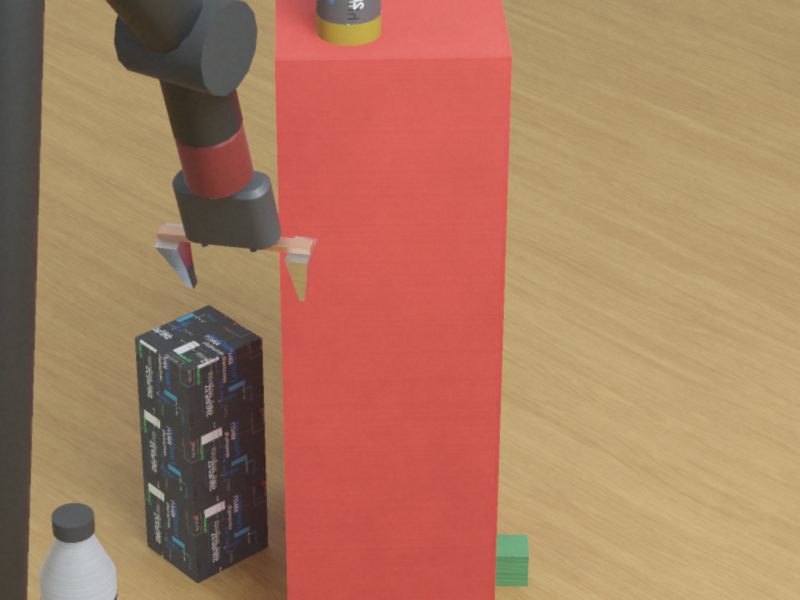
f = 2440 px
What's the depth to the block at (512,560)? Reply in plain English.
The block at (512,560) sits 6.3 feet from the camera.
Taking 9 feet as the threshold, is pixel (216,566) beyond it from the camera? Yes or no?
no
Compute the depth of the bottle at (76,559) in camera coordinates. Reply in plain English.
Measured from the camera, the bottle at (76,559) is 5.6 feet away.
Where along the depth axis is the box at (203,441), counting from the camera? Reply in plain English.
The range from the camera to the box at (203,441) is 6.1 feet.
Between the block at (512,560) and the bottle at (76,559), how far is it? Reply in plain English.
From the bottle at (76,559) to the block at (512,560) it is 1.2 feet.
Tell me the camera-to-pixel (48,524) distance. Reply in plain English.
From the lens, pixel (48,524) is about 6.5 feet away.
